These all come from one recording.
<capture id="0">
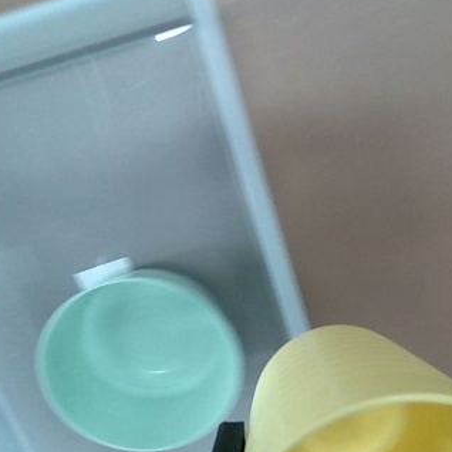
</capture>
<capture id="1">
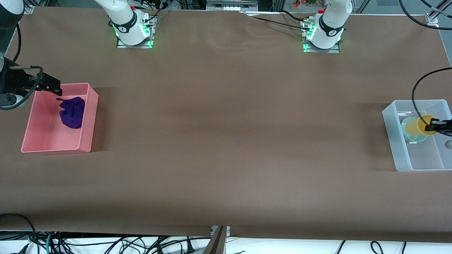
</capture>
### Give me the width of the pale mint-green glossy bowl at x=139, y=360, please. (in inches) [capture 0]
4.7

